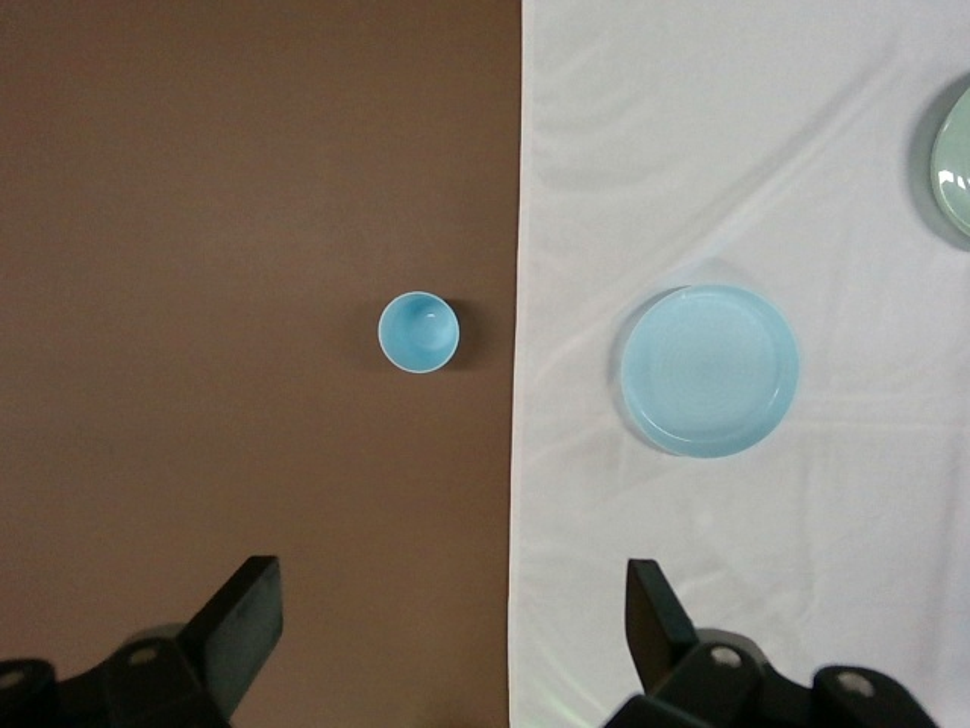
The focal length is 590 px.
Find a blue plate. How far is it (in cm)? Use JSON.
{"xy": [708, 367], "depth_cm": 62.4}
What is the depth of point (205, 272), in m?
0.637
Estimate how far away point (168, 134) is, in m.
0.618
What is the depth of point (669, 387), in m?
0.627
